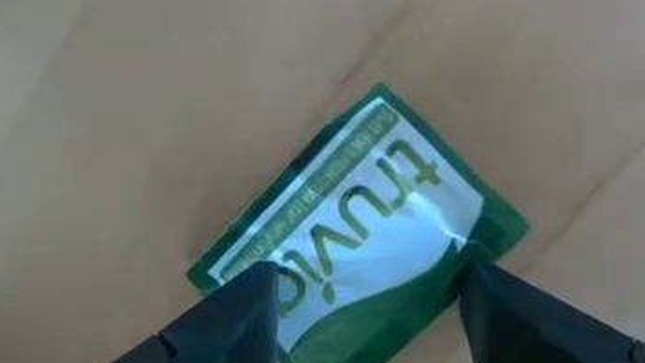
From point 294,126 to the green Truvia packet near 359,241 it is 0.023 metres.
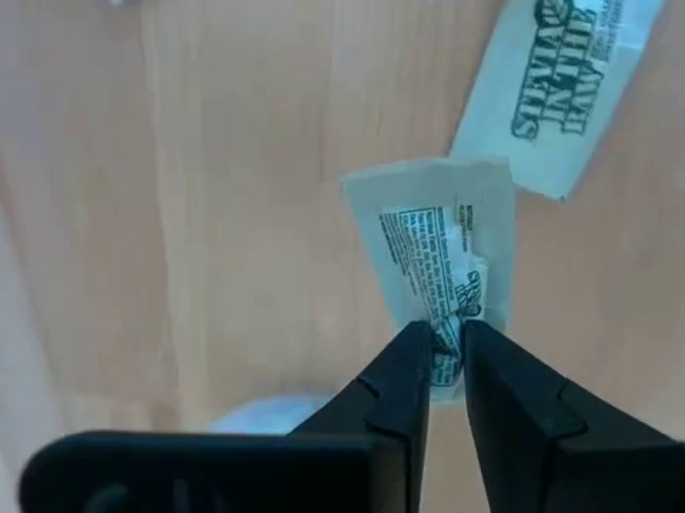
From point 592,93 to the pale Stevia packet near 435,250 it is 0.060 metres.
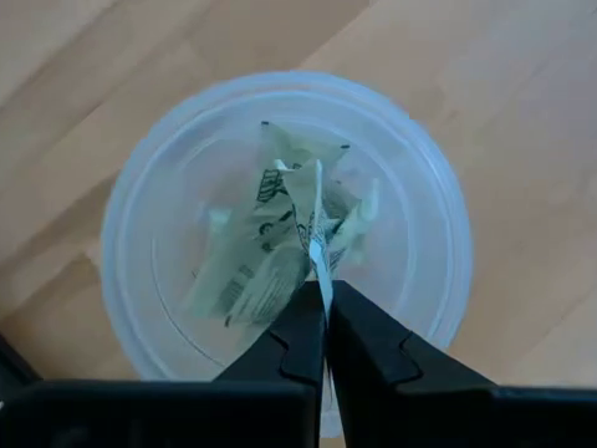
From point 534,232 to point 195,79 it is 0.186 metres.
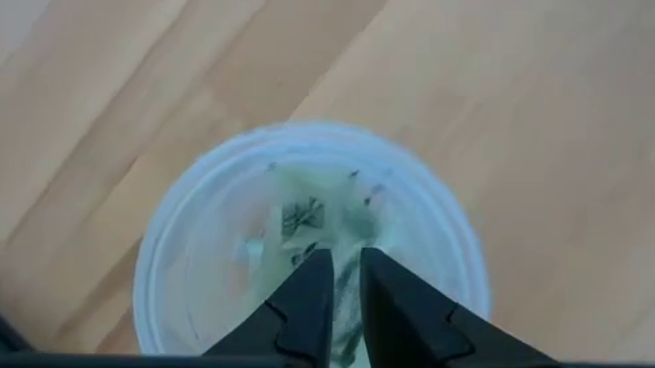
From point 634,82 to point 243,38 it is 0.187 metres.
